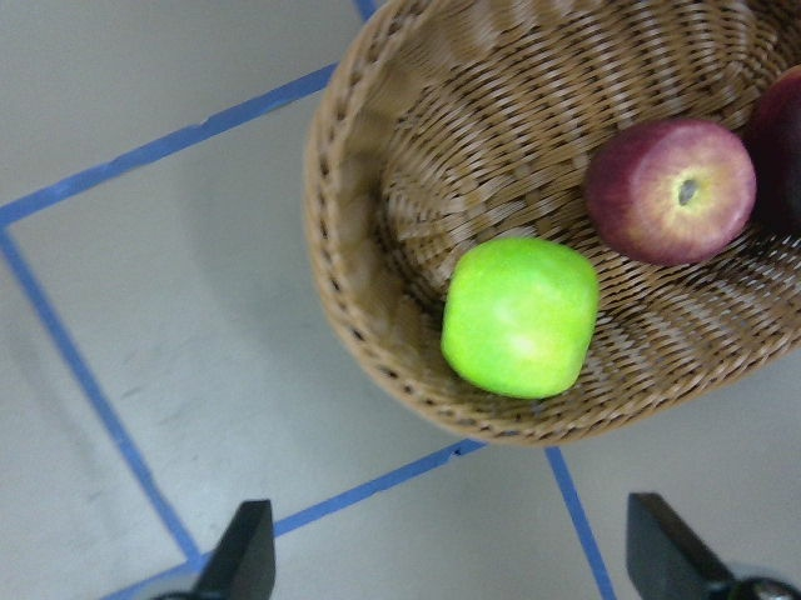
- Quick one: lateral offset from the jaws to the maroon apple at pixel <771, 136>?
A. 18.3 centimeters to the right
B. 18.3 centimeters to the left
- A. 18.3 centimeters to the right
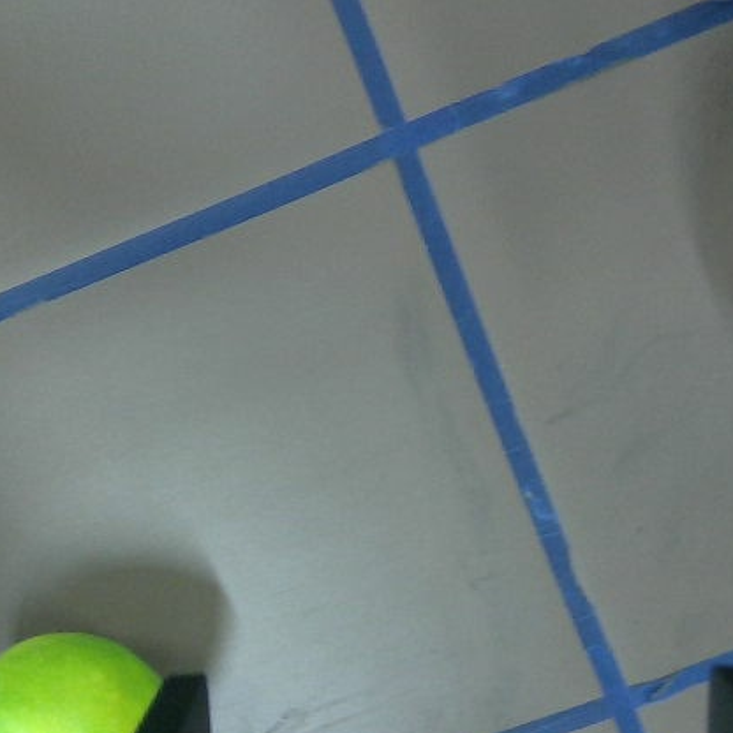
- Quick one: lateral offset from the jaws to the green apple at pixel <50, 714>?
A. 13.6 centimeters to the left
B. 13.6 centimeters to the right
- A. 13.6 centimeters to the left
